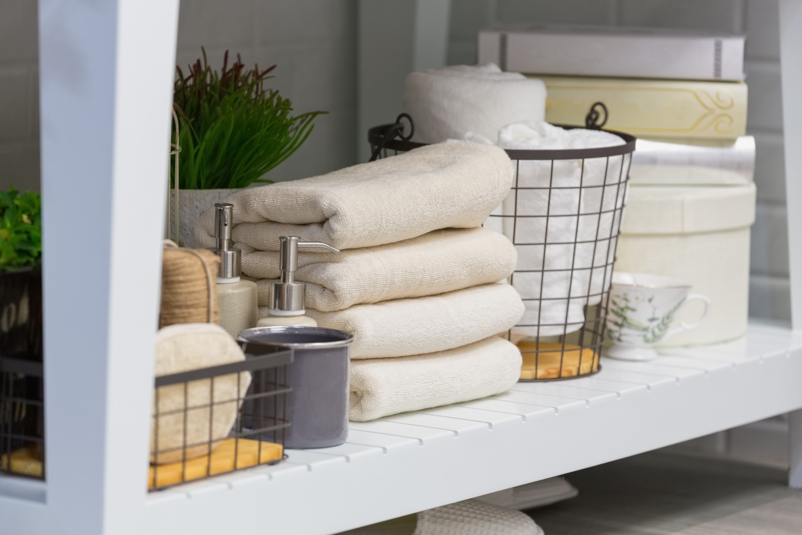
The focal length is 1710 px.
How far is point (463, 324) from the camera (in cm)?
163.8
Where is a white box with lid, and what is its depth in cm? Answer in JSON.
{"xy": [694, 251], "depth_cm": 199.4}
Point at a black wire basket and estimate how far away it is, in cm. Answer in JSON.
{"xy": [555, 242], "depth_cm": 179.0}
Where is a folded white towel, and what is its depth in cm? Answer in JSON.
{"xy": [373, 200], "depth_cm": 155.4}
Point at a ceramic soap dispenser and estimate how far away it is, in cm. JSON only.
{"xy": [229, 277], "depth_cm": 155.3}
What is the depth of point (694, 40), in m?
2.008
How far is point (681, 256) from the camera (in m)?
1.988
